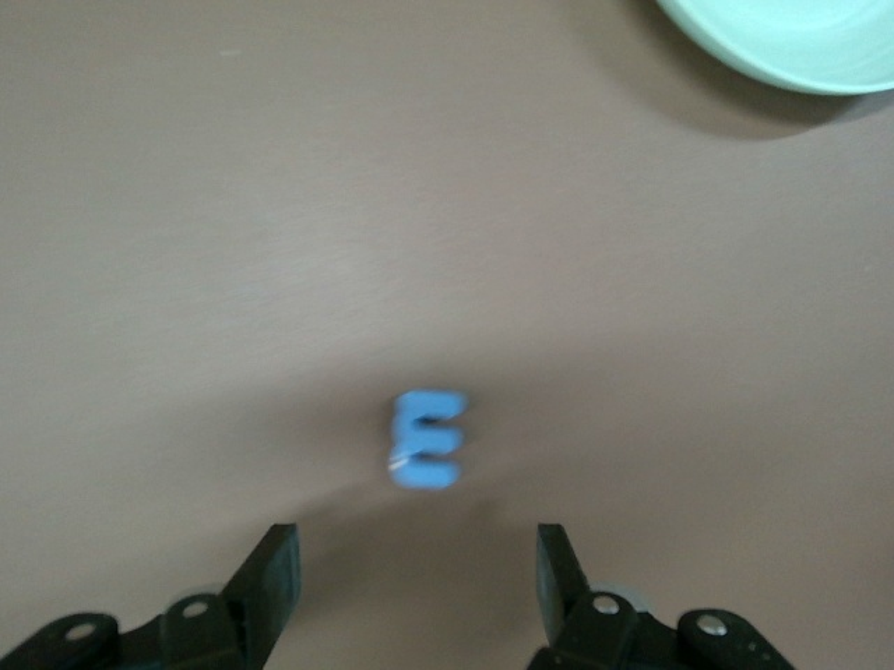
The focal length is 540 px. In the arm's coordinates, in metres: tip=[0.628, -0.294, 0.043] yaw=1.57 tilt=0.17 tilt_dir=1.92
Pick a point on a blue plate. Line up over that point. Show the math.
Blue plate: at (830, 48)
Spot straight below the gripper: (404, 492)
Offset right in the picture: about 0.189 m
Offset up in the picture: about 0.185 m
Picture right, in the arm's axes = (cos(yaw), sin(yaw)) = (cos(1.57), sin(1.57)) = (0.001, 1.000)
Picture up, in the arm's axes = (-sin(yaw), cos(yaw)) = (-1.000, 0.001)
Move = offset right * picture right + offset up * picture up = 0.189 * (0.001, 1.000) + 0.185 * (-1.000, 0.001) = (-0.185, 0.189) m
New position = tip + move = (0.628, -0.294) + (-0.185, 0.189) = (0.443, -0.105) m
Distance to move = sqrt((-0.185)^2 + 0.189^2) = 0.264 m
Lined up before moving (within 0.02 m)? 0.264 >= 0.02, so no
